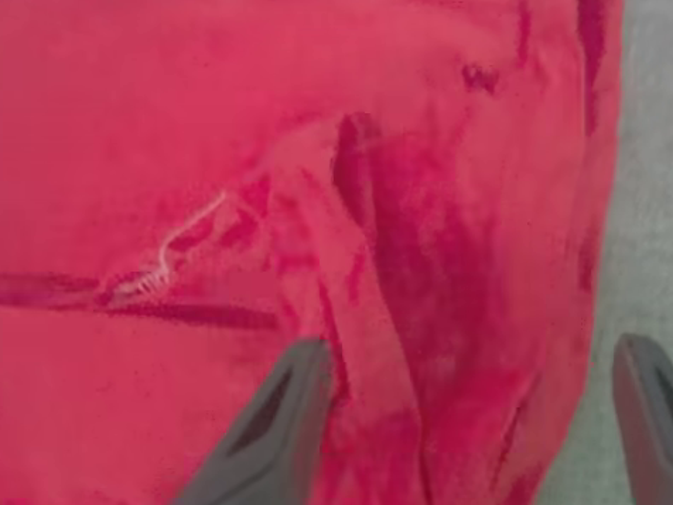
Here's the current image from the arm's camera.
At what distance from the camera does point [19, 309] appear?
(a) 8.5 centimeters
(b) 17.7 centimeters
(b) 17.7 centimeters

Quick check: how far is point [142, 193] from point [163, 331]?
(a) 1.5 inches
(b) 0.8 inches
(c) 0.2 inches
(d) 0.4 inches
(a) 1.5 inches

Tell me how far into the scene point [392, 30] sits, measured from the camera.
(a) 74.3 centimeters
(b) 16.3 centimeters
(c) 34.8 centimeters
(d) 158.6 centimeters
(b) 16.3 centimeters

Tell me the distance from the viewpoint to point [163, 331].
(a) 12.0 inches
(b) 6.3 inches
(b) 6.3 inches

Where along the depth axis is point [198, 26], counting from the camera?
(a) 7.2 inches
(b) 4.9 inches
(a) 7.2 inches

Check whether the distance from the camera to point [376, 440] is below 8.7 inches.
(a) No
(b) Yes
(b) Yes

